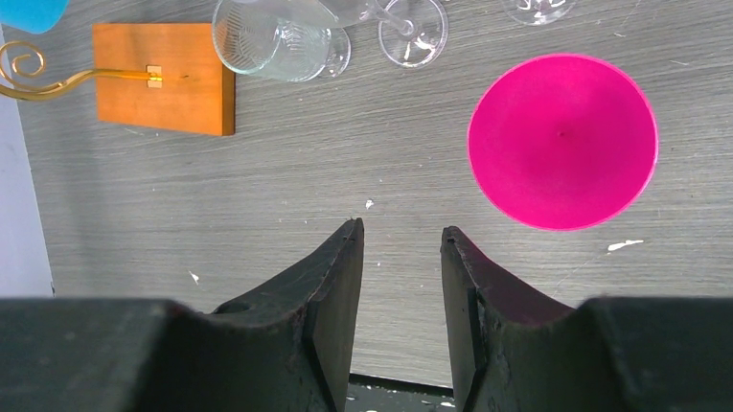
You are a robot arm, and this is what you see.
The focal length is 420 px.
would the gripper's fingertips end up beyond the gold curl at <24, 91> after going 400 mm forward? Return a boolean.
true
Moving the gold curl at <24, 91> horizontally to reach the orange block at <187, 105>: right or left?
right
